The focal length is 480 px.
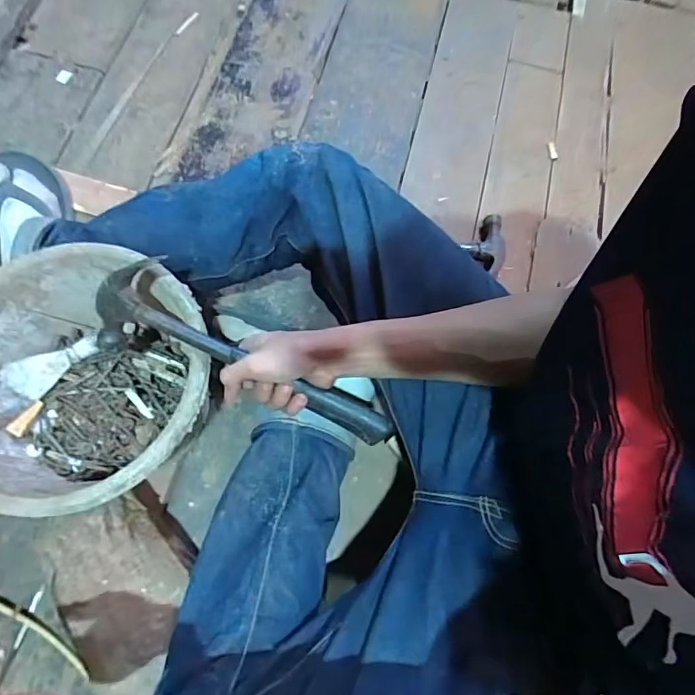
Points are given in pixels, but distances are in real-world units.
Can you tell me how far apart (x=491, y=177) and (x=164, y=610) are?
0.78 meters

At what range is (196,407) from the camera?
18.90 inches

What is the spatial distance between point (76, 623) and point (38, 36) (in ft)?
3.21

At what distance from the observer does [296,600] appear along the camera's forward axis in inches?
19.09

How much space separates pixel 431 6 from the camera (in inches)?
35.79

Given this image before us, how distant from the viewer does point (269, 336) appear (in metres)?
0.47

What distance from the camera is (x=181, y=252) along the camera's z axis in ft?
1.85

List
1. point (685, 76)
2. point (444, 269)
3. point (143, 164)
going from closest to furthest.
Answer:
point (444, 269)
point (143, 164)
point (685, 76)

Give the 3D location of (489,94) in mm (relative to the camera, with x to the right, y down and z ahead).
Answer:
(274, -486, 917)

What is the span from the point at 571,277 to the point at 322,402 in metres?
0.50

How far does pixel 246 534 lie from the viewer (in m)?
0.52

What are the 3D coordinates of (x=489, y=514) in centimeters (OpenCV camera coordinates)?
(13.4, 15.7, 44.9)

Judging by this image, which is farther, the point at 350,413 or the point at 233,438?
the point at 233,438

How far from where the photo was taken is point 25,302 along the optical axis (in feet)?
1.82

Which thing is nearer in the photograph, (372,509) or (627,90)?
(372,509)

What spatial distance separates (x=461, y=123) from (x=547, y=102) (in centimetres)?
15.1

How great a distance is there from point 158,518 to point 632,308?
0.59 metres

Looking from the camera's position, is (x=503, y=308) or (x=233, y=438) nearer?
(x=503, y=308)

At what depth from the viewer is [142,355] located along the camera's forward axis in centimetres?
61.5

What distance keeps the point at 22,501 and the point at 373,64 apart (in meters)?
0.87

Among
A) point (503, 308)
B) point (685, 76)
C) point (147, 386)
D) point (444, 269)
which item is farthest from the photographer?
point (685, 76)

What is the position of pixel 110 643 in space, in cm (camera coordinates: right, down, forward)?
(-25.6, 31.9, 51.5)

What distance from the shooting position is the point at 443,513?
47.9 centimetres
